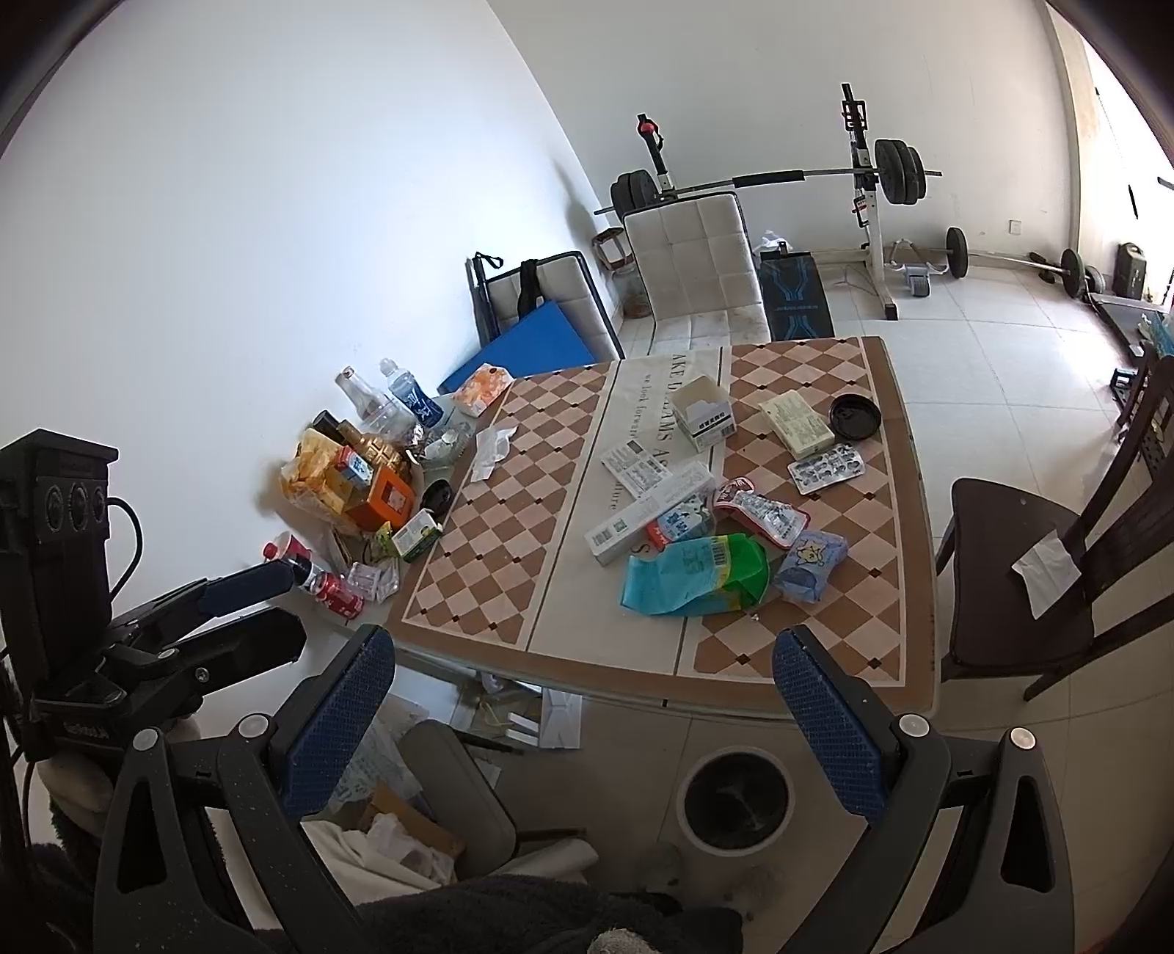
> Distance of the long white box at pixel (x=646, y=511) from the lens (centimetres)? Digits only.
67.2
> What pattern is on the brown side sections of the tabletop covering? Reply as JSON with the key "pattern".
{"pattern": "checkered diamonds"}
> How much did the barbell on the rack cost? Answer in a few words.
Can't tell from the photo.
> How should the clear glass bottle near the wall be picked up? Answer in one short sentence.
Grip it gently but firmly around the body, since glass can slip or break.
